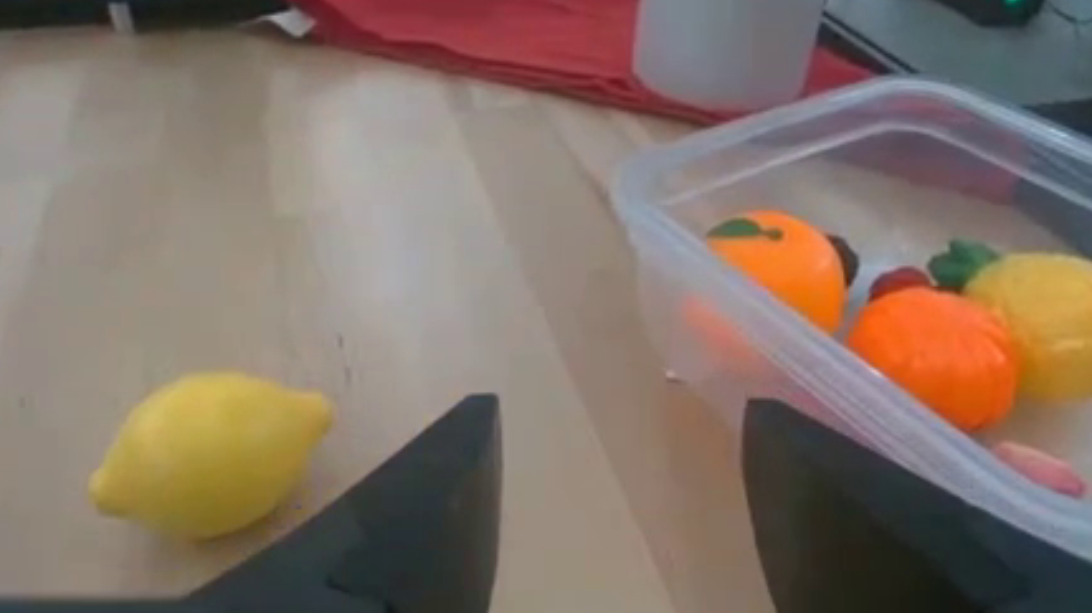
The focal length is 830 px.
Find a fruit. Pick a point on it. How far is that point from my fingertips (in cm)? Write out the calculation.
Where the fingertips would meet: pixel (622, 450), depth ≈ 10.9 cm
Fruit: pixel (198, 472), depth ≈ 20.9 cm
Ahead = object depth - fingertip depth = 20.9 - 10.9 = 10.0 cm
Right of the fingertips ≈ -9.8 cm
Down from the fingertips ≈ 2.3 cm
Total distance = √(ahead² + right² + down²) = √(10.0² + (-9.8)² + 2.3²) = 14.2 cm
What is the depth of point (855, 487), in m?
0.077
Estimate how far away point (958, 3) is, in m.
3.092
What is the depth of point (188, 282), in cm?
31.8
